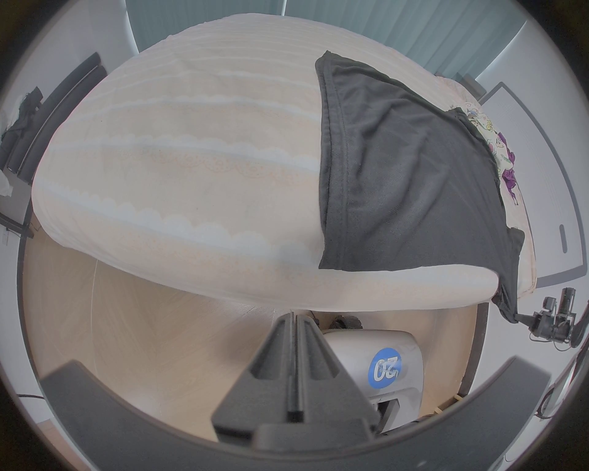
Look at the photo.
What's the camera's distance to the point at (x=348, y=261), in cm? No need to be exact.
12

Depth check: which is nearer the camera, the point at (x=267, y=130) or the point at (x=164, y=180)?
point at (x=164, y=180)

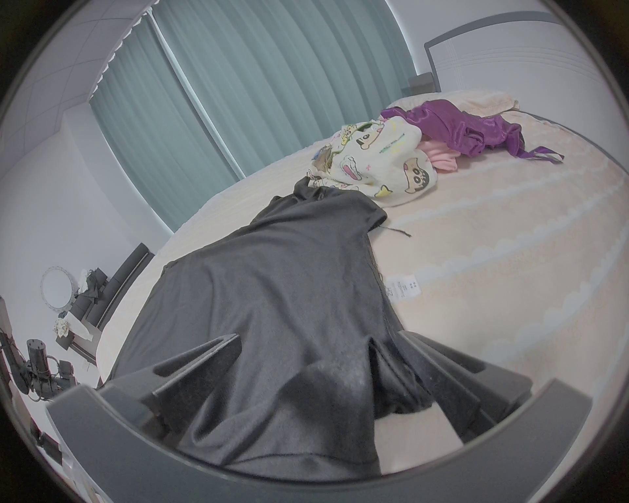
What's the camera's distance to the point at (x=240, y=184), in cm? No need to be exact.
108

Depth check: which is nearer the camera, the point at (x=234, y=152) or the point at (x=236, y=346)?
point at (x=236, y=346)

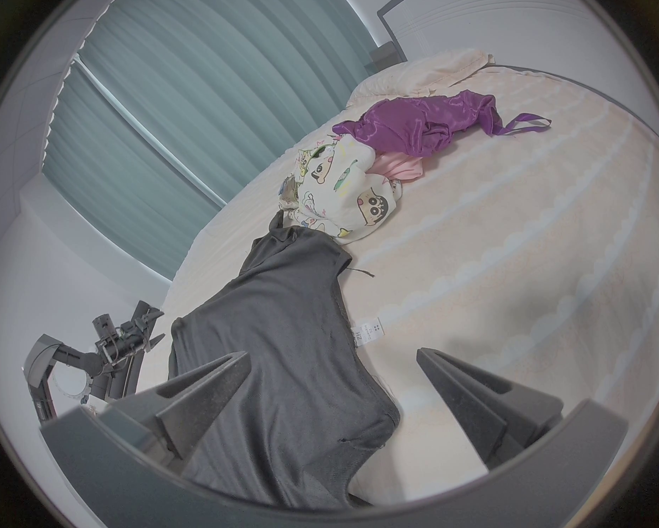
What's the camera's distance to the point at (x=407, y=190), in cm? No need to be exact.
24

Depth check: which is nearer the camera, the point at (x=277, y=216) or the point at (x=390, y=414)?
point at (x=390, y=414)

